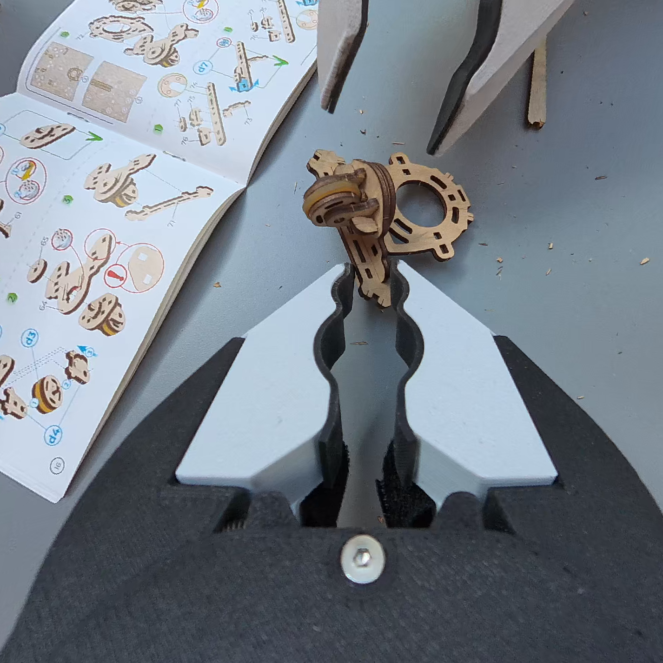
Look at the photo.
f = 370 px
Is the surface at (85, 249) in excess of 9 in from the lens? Write 1 for yes and 0 for no. -> 0
Work out how far the surface at (403, 649) is from the camera's viewpoint. -> 1.8 in.
Tell me: the surface at (443, 123) or the surface at (219, 373), which is nearer the camera? -> The surface at (219, 373).
Of the two, the surface at (626, 299) and the surface at (530, 593), which is closest to the camera? -> The surface at (530, 593).
In this picture, how far from the camera is the surface at (220, 61)? -> 7.5 in.
